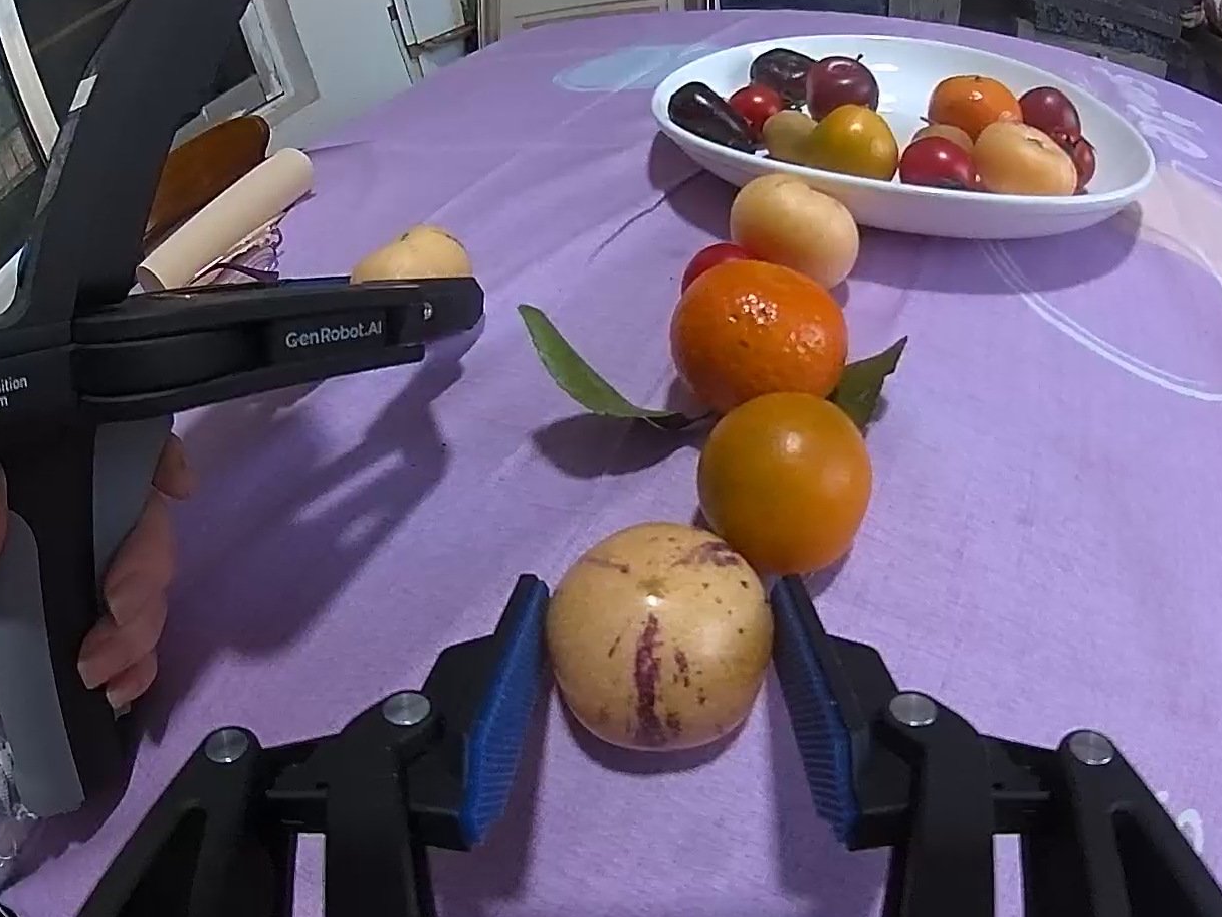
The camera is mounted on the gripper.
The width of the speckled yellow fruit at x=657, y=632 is 4.2cm.
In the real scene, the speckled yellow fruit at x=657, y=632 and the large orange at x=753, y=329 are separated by 7.9cm, point to point.
